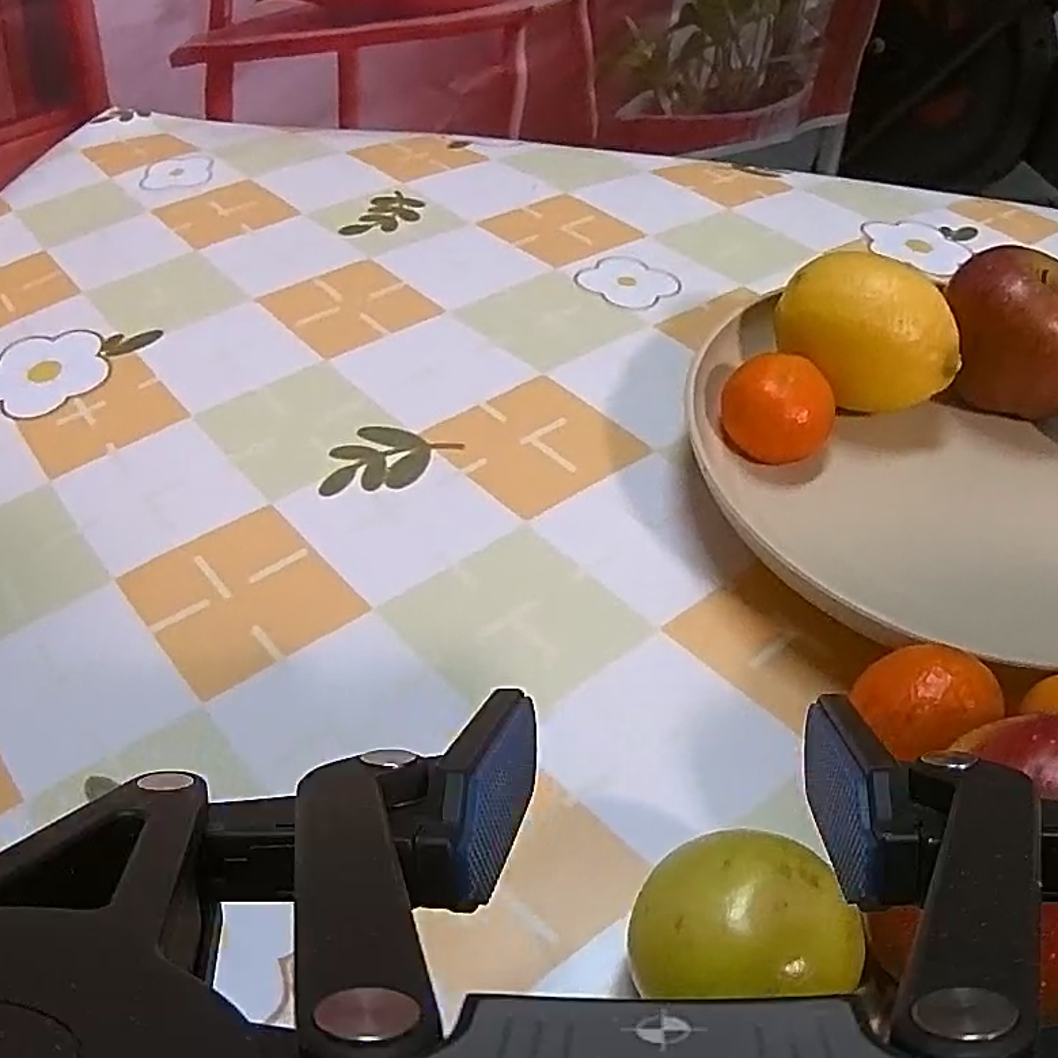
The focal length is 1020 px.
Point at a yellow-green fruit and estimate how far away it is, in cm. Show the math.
Position in the image: (871, 319)
Opposite edges: (806, 265), (936, 392)
Apparent span = sqrt((936 - 806)^2 + (392 - 265)^2) = 182 px
Actual span: about 6.1 cm
Distance = focal length * actual span / apparent span = 1020 * 6.1 / 182 = 34.2 cm
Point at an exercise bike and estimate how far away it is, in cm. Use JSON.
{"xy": [969, 87], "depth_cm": 133.7}
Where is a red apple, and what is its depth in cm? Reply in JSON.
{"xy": [1036, 326], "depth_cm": 33.4}
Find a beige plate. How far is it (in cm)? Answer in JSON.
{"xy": [939, 522], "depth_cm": 32.1}
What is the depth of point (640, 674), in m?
0.267
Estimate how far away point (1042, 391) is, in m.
0.344
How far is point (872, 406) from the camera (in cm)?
33.8
